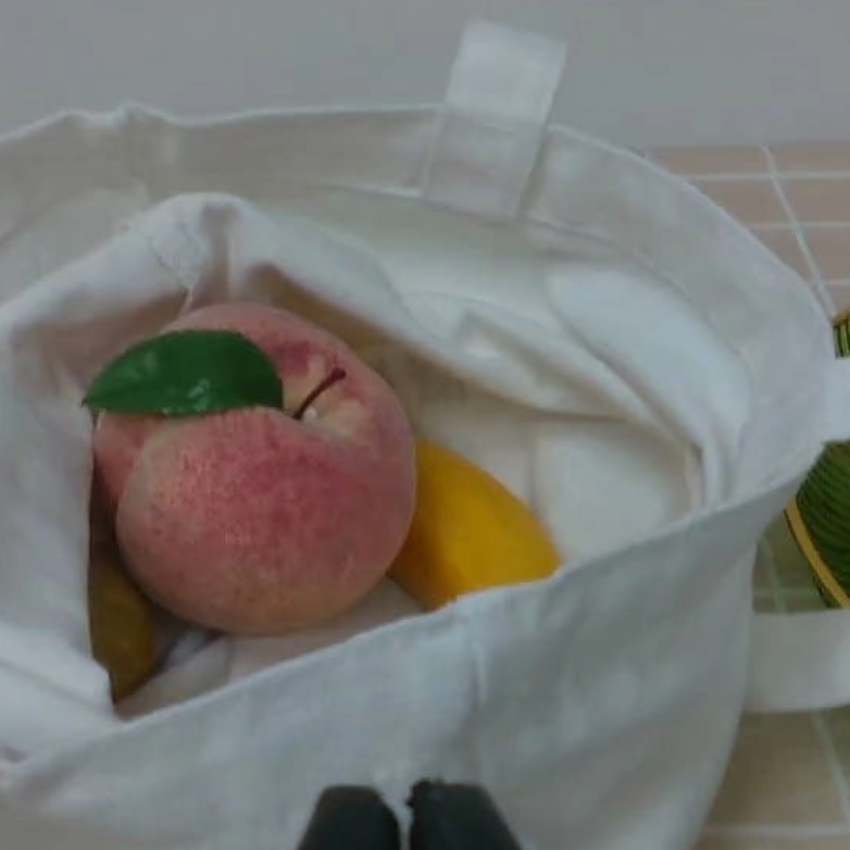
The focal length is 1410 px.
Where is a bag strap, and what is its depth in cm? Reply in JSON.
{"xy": [490, 115], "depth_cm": 31.8}
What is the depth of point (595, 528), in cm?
34.2
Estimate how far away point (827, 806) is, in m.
0.33
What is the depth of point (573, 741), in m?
0.25
